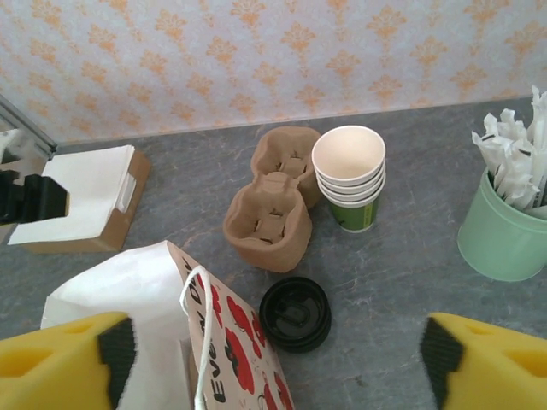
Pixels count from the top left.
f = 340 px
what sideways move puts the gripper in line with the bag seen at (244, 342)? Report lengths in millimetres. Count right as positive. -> -33
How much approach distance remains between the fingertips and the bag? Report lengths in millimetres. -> 165
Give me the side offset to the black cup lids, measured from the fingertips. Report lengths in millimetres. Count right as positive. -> 24
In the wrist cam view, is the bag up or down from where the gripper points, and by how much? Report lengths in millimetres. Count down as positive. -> 194
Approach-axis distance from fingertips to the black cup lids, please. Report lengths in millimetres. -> 264
